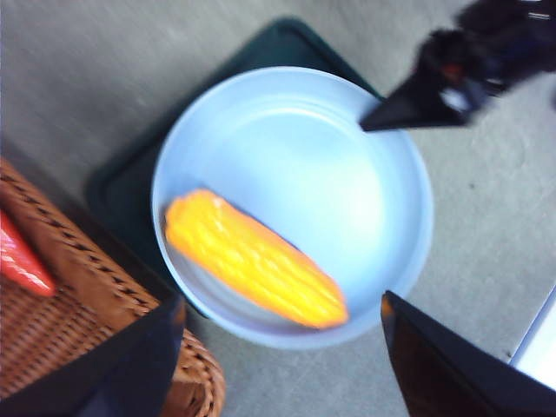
Work out the vector from the gripper's fingertips to the red-orange carrot, giving x, y, z in centimeters along the camera axes x right, y down, z forward.
(-18.7, 0.7, 15.8)
Along the camera's axes (x right, y down, z forward), how many centimeters is the yellow-orange corn from the gripper's fingertips in x, in y, and in z? Make each value positive if it lies on that axis's positive side of the fingertips.
(-2.3, 0.6, 15.7)
